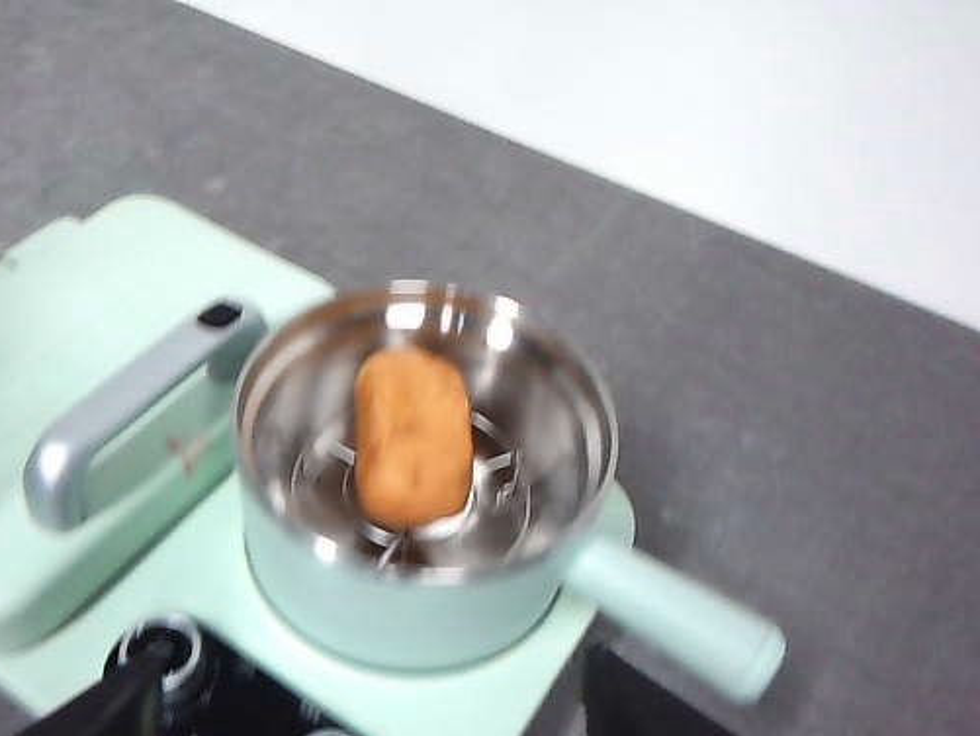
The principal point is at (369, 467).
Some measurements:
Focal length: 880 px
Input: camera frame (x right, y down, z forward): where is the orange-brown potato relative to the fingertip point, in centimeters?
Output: (1.7, -5.3, 23.8)
